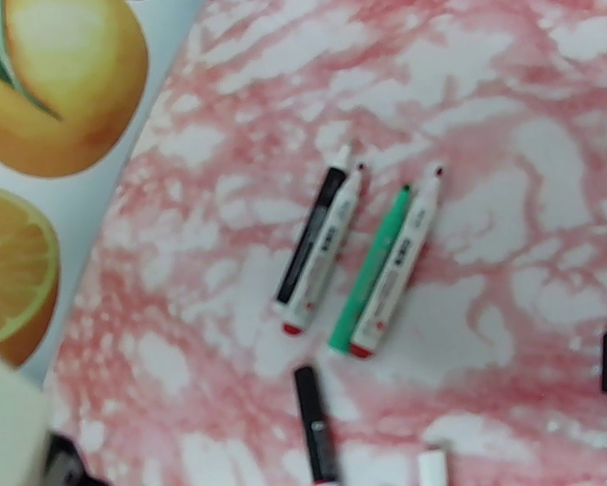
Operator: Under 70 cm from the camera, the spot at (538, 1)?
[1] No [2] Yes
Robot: [2] Yes
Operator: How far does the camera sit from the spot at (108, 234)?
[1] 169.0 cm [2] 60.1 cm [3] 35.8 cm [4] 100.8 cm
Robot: [2] 60.1 cm
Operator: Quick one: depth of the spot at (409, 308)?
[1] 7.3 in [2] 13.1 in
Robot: [2] 13.1 in
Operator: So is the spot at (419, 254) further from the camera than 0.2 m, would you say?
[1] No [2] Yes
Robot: [2] Yes
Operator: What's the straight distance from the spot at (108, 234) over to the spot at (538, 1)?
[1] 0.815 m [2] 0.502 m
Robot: [2] 0.502 m
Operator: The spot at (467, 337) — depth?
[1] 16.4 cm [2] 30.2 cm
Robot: [2] 30.2 cm
